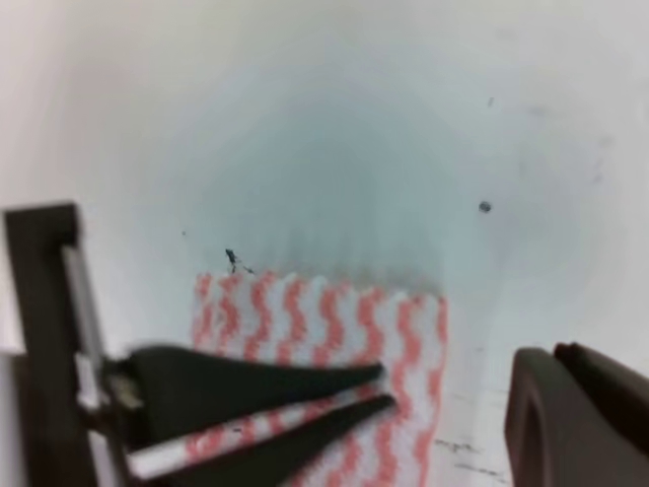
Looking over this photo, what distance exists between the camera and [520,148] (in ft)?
0.740

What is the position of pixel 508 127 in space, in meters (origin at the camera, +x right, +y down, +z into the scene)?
(0.071, -0.049, 0.227)

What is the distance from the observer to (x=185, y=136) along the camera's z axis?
27.2cm

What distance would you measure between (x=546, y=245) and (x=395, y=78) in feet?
0.277

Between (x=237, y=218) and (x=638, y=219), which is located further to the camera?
(x=237, y=218)

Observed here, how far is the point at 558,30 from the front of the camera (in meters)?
0.220

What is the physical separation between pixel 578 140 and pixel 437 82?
0.180 feet

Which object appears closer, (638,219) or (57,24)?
(638,219)

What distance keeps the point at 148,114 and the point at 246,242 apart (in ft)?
0.247

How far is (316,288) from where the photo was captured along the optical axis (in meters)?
0.247

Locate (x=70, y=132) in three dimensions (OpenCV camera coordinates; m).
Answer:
(-0.113, -0.060, 0.289)

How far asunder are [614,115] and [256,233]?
5.57 inches

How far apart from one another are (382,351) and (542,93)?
0.360 feet

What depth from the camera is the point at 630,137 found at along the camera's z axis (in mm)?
213

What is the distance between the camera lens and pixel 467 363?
0.228m

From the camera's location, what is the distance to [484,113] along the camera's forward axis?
230 mm

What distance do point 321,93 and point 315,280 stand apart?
0.075 metres

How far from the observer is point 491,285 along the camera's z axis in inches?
9.04

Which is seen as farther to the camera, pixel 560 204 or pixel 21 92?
pixel 21 92

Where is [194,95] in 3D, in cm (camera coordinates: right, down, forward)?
(-5.2, -7.2, 27.0)

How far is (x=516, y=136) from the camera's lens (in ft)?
0.741
